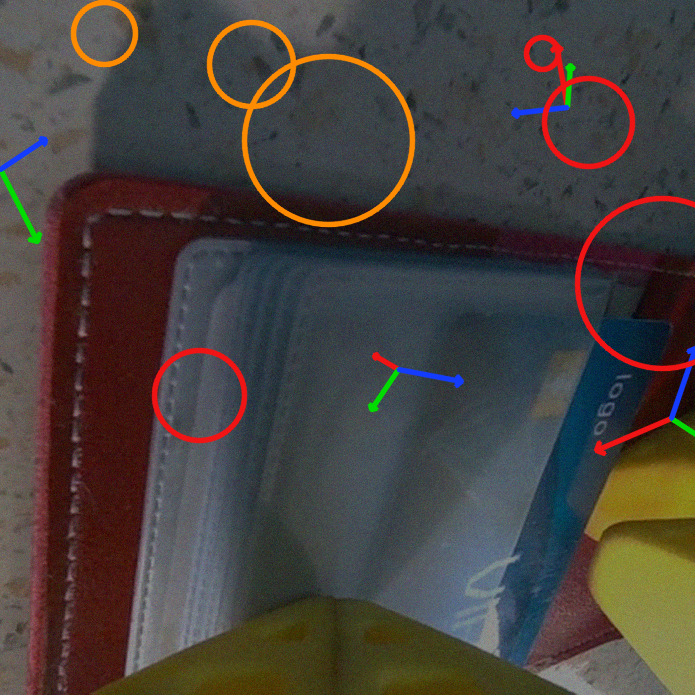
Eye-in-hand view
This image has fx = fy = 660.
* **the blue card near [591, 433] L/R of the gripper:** right
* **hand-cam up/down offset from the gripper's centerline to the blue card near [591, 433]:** up: 0.017 m
